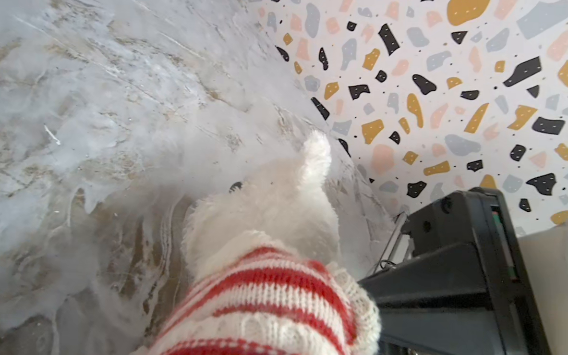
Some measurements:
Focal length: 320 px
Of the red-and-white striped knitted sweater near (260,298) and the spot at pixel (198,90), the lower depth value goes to the red-and-white striped knitted sweater near (260,298).
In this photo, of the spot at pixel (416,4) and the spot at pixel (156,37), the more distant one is the spot at pixel (416,4).
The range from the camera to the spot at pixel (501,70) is 598mm.
